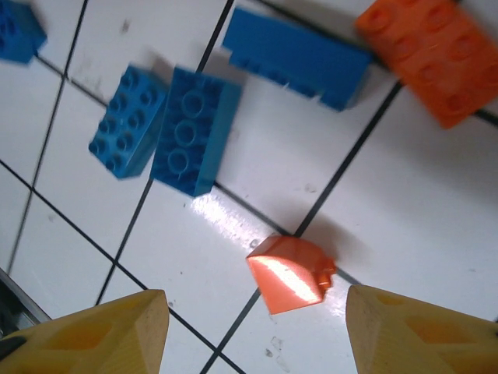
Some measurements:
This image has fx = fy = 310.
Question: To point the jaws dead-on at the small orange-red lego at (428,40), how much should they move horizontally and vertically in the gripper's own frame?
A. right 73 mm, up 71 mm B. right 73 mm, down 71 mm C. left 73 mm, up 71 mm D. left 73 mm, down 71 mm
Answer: A.

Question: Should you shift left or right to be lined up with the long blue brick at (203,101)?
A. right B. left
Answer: B.

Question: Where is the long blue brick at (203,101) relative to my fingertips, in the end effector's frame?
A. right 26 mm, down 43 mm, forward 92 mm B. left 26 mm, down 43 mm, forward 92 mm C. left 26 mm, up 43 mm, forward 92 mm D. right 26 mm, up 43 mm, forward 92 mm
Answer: C.

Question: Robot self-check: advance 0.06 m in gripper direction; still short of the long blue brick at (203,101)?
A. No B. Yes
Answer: B.

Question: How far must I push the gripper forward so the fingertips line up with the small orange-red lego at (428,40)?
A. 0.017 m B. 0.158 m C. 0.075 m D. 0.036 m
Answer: C.

